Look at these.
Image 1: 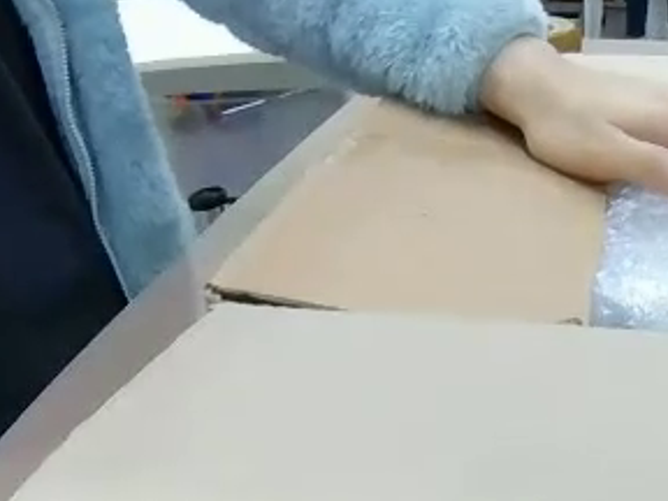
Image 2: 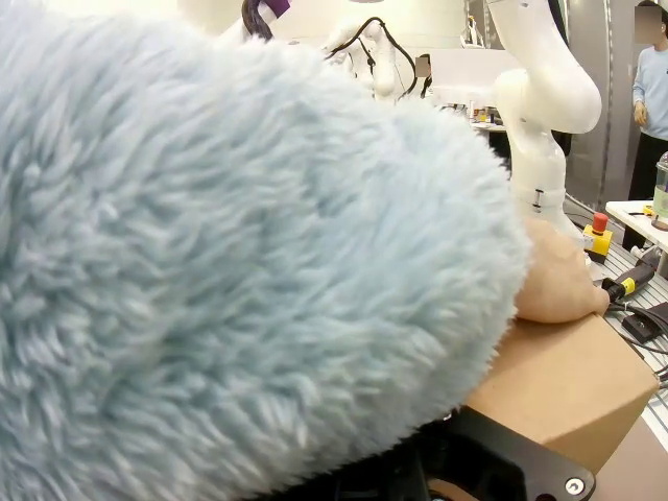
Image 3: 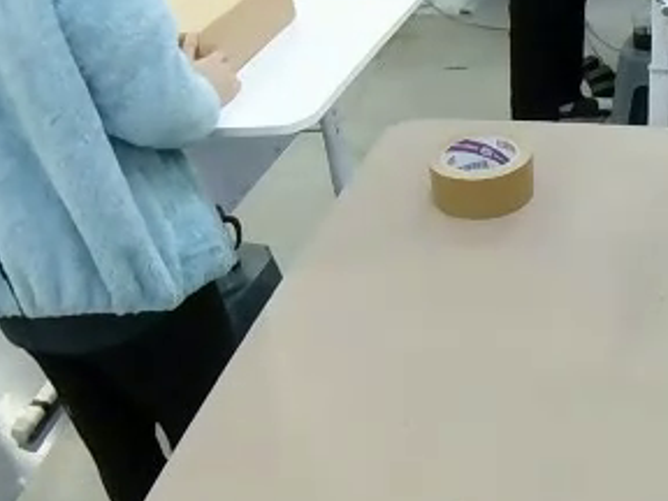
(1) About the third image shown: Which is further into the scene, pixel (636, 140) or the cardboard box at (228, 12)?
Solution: The cardboard box at (228, 12).
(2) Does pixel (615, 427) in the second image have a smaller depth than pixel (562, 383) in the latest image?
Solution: Yes.
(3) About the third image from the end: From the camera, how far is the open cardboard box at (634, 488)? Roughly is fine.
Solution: 16 cm.
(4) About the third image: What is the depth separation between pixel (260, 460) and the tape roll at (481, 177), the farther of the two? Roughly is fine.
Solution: 21 cm.
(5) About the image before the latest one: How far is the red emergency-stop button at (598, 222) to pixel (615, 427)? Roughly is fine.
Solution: 74 cm.
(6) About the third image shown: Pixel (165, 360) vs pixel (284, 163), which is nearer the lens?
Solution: Pixel (165, 360).
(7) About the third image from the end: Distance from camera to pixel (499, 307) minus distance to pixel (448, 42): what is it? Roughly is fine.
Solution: -15 cm.
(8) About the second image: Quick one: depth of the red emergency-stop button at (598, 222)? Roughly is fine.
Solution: 69 cm.
